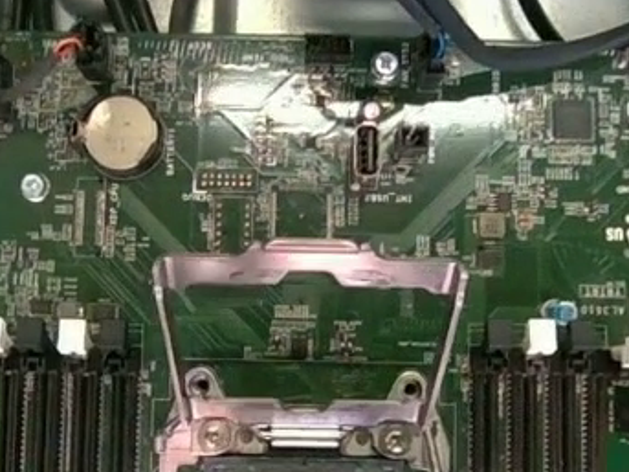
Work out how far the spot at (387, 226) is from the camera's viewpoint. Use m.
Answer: 0.197 m, roughly.
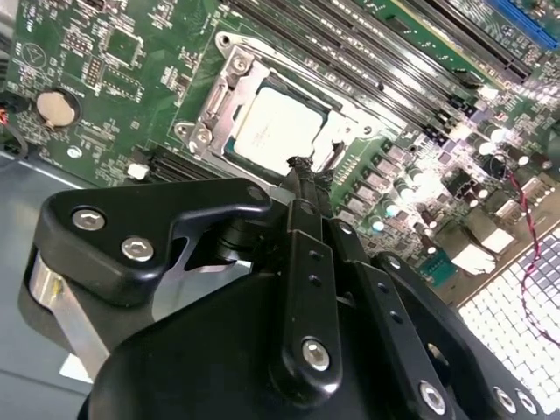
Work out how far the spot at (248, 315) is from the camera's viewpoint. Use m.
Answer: 0.073 m, roughly.
